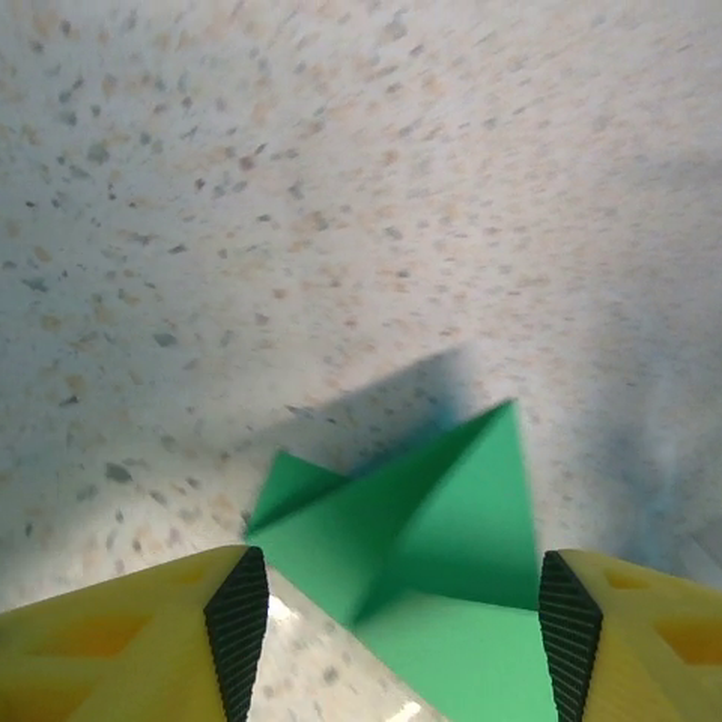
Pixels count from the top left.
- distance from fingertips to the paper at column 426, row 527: 3.3 cm.
